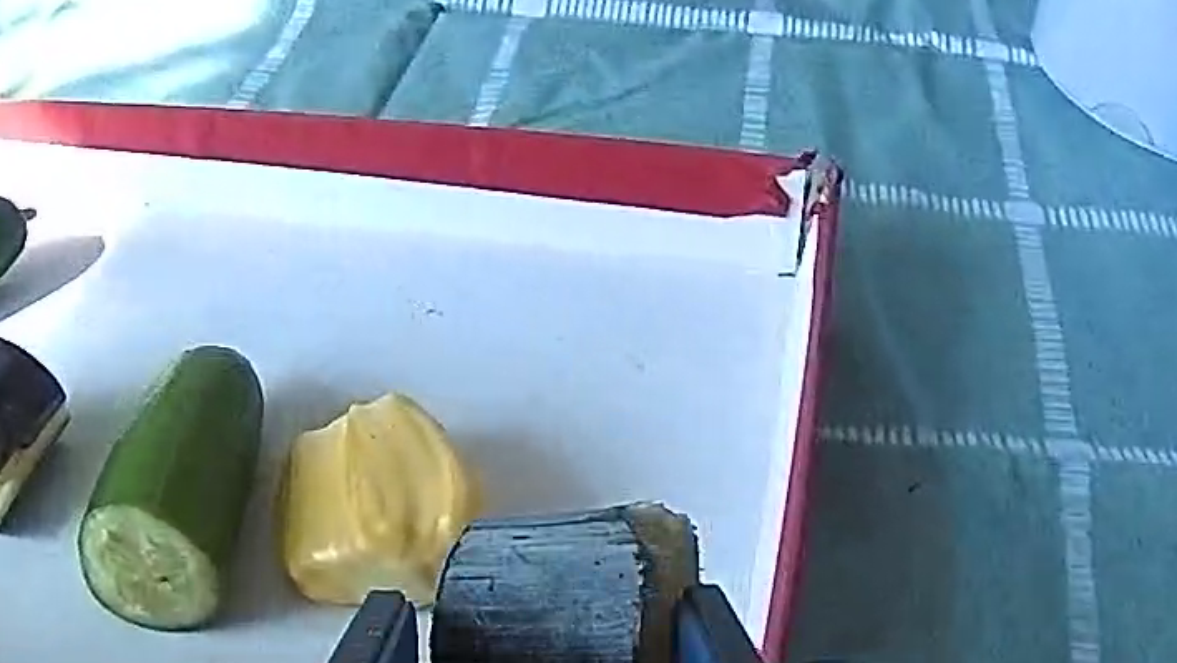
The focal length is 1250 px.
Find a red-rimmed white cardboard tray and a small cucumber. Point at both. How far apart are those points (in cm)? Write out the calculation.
Red-rimmed white cardboard tray: at (603, 314), depth ≈ 32.7 cm
Small cucumber: at (160, 524), depth ≈ 24.3 cm
Offset in the image plane ≈ 10.3 cm
Depth offset = 32.7 − 24.3 = 8.4 cm
Straight-line distance = √(offset in the image plane² + depth offset²) = √(10.3² + 8.4²) = 13.3 cm
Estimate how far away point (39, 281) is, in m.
0.347
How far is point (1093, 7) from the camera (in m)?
0.402
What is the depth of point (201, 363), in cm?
28.3
